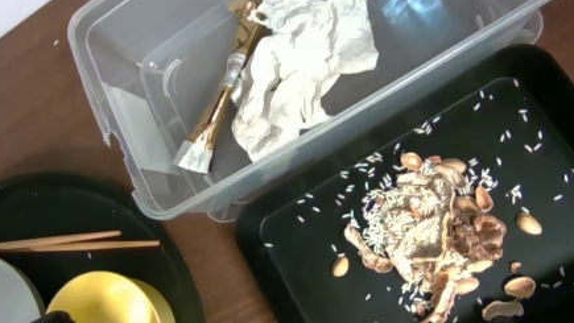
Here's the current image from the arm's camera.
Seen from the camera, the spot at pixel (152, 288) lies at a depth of thirty-six centimetres.
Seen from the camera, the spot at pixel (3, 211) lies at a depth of forty-four centimetres.
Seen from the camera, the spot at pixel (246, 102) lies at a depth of thirty-six centimetres.
